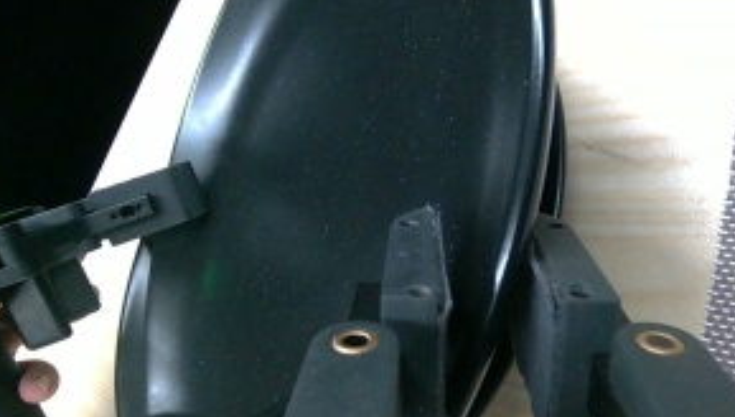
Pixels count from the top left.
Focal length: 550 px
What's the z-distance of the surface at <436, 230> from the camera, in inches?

3.8 in

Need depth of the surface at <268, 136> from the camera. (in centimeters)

22.9 cm

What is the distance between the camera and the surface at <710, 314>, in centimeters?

12.1 cm

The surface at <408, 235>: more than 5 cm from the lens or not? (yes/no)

yes

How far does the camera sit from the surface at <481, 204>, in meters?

0.104 m

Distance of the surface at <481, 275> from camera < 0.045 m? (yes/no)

no

